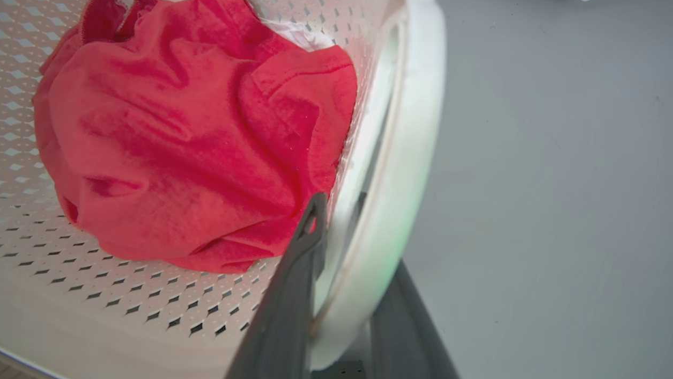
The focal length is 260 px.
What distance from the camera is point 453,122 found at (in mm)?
383

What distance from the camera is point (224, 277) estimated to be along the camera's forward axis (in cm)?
20.5

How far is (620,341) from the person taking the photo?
35.9cm

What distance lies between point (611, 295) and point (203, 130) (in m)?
0.552

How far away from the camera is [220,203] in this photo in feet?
0.600

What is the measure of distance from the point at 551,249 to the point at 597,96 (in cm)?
23.3

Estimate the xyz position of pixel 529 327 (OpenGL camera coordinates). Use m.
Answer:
(0.274, -0.197, -0.370)

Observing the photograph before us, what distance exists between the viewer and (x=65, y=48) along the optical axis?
0.222m

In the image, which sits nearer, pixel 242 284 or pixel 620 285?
pixel 242 284

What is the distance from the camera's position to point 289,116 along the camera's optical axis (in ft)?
0.669

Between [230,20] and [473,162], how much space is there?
13.53 inches

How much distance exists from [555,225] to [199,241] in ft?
1.473

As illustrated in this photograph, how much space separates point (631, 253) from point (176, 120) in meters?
0.581

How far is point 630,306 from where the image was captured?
35.8cm

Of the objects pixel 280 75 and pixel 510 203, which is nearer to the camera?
pixel 280 75

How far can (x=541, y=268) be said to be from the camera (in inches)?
14.66

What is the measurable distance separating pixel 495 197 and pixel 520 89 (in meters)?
0.161

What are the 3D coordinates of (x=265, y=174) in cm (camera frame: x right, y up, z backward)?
(-5.1, 1.1, -19.2)

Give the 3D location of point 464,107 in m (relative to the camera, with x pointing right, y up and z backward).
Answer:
(0.186, 0.120, -0.383)

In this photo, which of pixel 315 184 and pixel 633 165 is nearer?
pixel 315 184

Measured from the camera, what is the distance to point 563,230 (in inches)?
14.58
